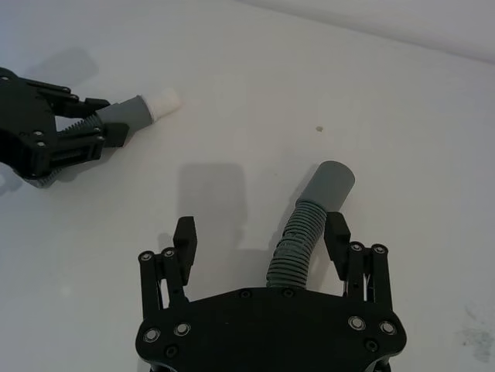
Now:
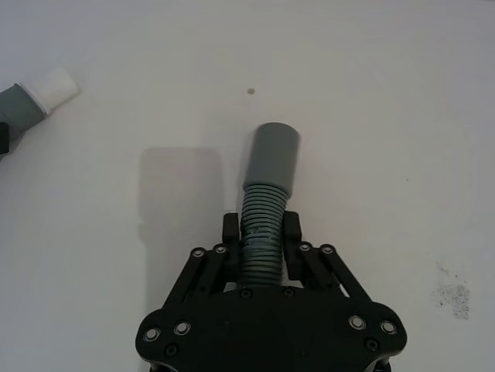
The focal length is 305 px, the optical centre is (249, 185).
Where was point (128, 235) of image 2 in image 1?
[203, 229]
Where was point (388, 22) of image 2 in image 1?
[451, 86]
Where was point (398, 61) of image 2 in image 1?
[455, 122]
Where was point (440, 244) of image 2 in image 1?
[470, 291]
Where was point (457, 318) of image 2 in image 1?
[478, 360]
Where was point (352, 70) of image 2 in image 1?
[411, 124]
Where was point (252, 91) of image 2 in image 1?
[320, 128]
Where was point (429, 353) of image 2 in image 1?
out of view
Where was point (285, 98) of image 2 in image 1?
[347, 139]
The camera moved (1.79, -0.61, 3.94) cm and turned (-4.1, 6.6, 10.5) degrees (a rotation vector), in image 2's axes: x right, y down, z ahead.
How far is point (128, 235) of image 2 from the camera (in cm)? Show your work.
Same point in image 1: (203, 229)
Lens distortion: small
Without the rotation = (203, 229) rotated by (4.1, -6.6, -10.5) degrees = (174, 219)
Disparity in x = 174 - 128 = 46 px
Pixels from centre = 174 - 249 = -75 px
Depth = (focal length * move right - pixels from centre * move ahead) / disparity = (305 * 1.79 - (-75) * 3.94) / 46 = (545.95 - (-295.5)) / 46 = 841.45 / 46 = 18.3 cm
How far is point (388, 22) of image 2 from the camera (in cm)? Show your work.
Same point in image 1: (451, 86)
Lens distortion: small
Without the rotation = (451, 86) rotated by (4.1, -6.6, -10.5) degrees = (387, 37)
Disparity in y = 37 - 22 = 15 px
Pixels from centre = 37 - 185 = -148 px
Depth = (focal length * move down - pixels from centre * move ahead) / disparity = (305 * (-0.61) - (-148) * 3.94) / 15 = (-186.05 - (-583.12)) / 15 = 397.07 / 15 = 26.5 cm
